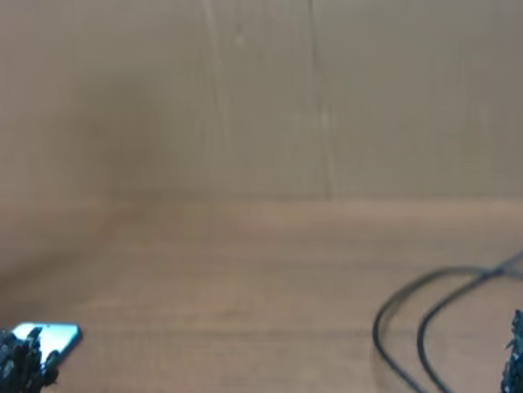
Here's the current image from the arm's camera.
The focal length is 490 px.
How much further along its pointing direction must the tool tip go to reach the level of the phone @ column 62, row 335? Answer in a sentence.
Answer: The fingertips would come level with the phone @ column 62, row 335 after a forward move of 27.7 centimetres.
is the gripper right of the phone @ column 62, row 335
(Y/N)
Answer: Y.
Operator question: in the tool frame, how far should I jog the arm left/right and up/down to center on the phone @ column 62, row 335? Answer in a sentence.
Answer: The in-plane displacement from the gripper axis to the phone @ column 62, row 335 amounts to 20.1 centimetres left and 24.6 centimetres down.
